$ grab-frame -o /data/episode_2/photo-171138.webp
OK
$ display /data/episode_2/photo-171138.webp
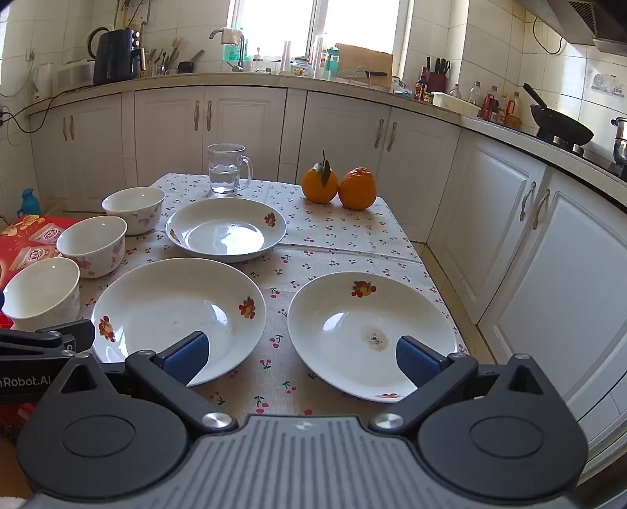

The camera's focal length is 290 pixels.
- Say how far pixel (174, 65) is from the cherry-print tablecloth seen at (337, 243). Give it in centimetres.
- 169.8 cm
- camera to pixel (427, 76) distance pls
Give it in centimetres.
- 133.8 cm
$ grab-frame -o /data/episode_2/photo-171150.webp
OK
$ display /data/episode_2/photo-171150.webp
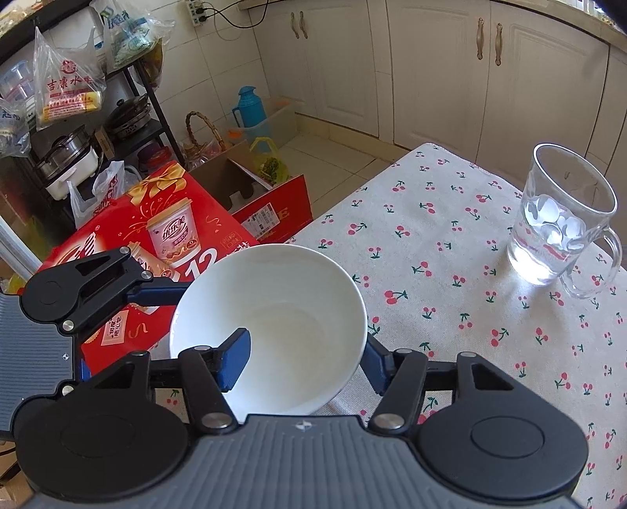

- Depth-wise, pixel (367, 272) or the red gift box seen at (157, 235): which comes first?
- pixel (367, 272)
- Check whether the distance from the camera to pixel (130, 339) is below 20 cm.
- nope
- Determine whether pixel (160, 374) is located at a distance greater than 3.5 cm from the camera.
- yep
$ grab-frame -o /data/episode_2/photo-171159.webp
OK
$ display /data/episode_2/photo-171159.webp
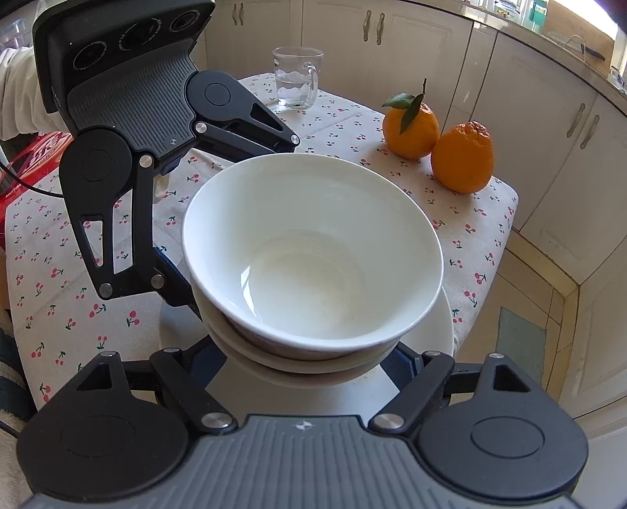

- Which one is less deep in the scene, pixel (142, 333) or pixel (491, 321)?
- pixel (142, 333)
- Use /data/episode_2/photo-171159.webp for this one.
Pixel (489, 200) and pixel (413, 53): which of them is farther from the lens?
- pixel (413, 53)
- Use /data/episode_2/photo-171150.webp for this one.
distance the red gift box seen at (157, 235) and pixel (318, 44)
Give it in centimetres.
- 117.9 cm
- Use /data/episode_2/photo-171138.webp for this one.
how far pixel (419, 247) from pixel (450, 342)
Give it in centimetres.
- 138.1 cm
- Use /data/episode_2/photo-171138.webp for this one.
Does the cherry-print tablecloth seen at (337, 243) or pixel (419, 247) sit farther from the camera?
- pixel (419, 247)
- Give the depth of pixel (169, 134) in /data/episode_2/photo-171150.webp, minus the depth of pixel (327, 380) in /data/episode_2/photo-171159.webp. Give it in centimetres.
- 90.9 cm
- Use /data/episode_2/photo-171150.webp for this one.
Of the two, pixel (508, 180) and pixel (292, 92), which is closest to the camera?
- pixel (508, 180)
